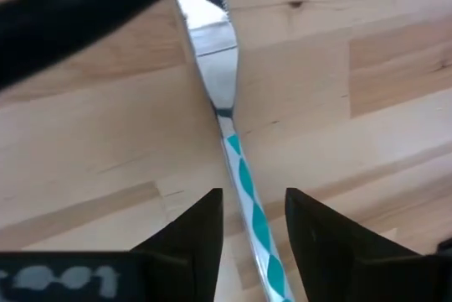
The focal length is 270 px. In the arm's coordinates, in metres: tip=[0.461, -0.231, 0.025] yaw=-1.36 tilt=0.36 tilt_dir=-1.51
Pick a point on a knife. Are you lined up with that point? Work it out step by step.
Knife: pixel (243, 179)
Going straight down, the gripper lands at: (243, 183)
Offset right in the image ~ 0.000 m
Offset up in the image ~ 0.002 m
Image right, in the arm's axes = (cos(yaw), sin(yaw)) = (cos(-1.36), sin(-1.36)) = (0.209, -0.978)
Image up, in the arm's axes = (-sin(yaw), cos(yaw)) = (0.978, 0.209)
Move = offset right * image right + offset up * image up = 0.000 * (0.209, -0.978) + 0.002 * (0.978, 0.209) = (0.002, 0.000) m
New position = tip + move = (0.461, -0.231) + (0.002, 0.000) = (0.463, -0.231) m
Length of the move = sqrt(0.002**2 + 0.000**2) = 0.002 m
Lined up (within 0.02 m)? 0.002 < 0.02, so yes
